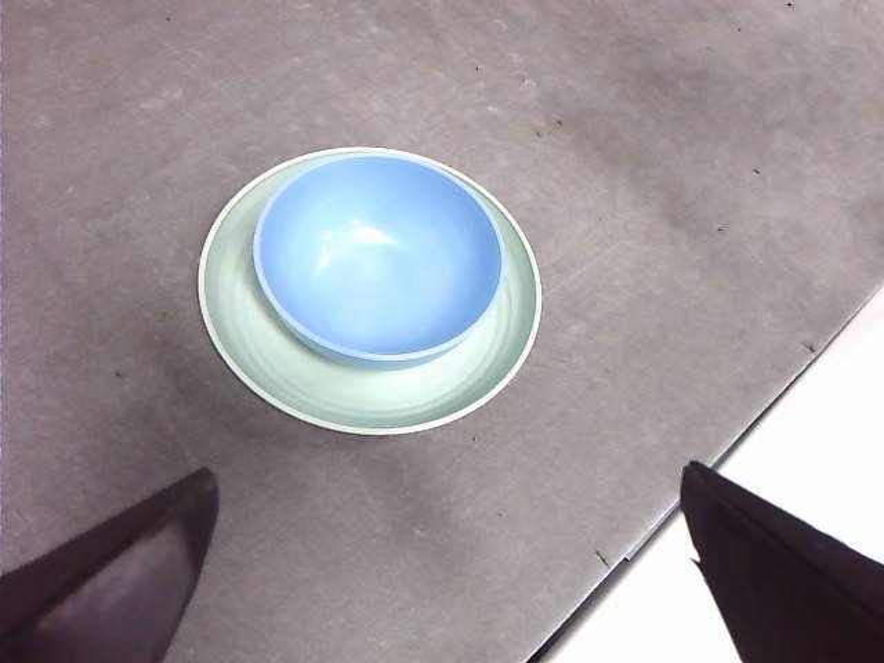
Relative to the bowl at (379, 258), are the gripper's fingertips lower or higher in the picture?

Lower.

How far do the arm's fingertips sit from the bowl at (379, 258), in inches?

About 11.3 in.

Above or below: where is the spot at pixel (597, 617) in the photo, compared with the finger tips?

Below.

